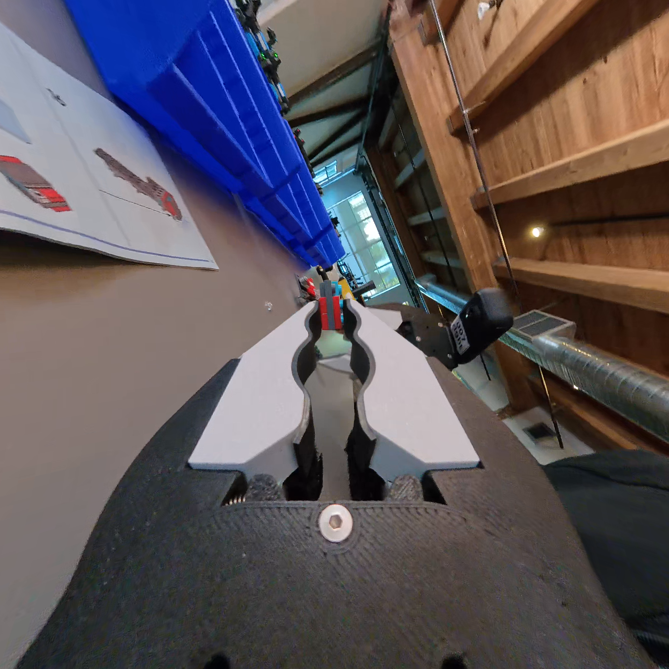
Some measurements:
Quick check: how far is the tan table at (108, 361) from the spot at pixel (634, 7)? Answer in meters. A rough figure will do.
3.71 m

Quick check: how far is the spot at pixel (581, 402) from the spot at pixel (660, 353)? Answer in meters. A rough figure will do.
1.50 m

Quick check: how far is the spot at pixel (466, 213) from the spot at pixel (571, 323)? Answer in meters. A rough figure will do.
2.49 m

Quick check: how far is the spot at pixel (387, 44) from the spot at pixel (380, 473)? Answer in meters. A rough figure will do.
6.24 m

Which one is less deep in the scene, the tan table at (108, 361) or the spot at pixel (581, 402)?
the tan table at (108, 361)

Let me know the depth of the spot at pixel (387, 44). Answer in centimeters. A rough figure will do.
432 cm

